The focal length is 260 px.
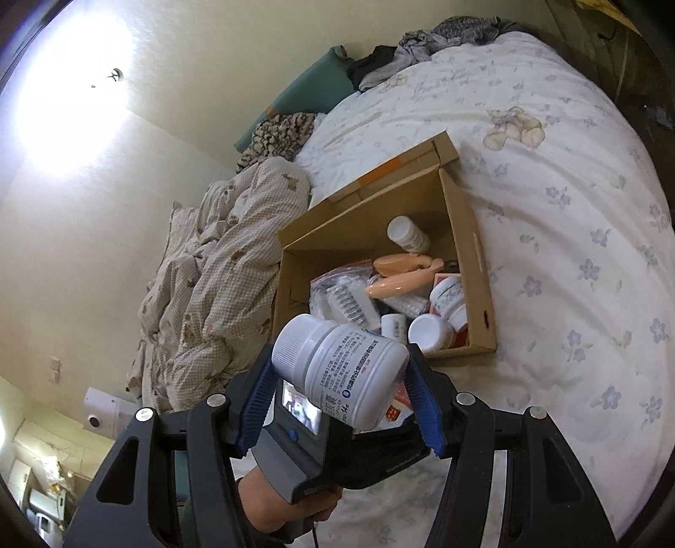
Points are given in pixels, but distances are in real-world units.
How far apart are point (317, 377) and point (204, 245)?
0.81 meters

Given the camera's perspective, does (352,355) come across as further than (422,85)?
No

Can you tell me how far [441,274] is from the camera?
0.940ft

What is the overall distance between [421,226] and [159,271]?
5.070ft

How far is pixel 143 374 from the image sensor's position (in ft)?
2.45

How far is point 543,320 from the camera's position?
0.647ft

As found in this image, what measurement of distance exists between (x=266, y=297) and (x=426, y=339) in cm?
38.2

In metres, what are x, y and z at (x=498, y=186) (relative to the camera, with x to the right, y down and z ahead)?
(0.206, -0.122, 0.276)

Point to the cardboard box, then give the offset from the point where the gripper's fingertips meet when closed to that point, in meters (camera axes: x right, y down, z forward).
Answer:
(468,253), offset (0.120, -0.063, 0.094)

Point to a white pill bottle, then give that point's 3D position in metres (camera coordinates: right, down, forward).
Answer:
(342, 373), at (0.001, 0.035, 0.094)

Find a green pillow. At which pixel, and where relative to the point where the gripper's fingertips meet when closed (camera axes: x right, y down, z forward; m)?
(304, 91), offset (-0.148, -0.832, 0.742)

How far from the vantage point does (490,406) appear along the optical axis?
0.20m

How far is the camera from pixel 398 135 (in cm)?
50.3

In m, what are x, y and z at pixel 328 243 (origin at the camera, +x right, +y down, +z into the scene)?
(-0.018, -0.057, 0.394)

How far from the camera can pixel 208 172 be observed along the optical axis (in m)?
1.54

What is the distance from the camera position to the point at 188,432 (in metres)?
0.06

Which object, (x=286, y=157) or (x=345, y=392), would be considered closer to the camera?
(x=345, y=392)

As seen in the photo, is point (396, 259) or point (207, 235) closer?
point (396, 259)

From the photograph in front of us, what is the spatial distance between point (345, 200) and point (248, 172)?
0.58 metres

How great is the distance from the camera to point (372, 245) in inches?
15.46

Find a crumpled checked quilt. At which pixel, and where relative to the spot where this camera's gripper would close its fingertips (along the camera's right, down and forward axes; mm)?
[220,270], offset (-259, -60, 392)
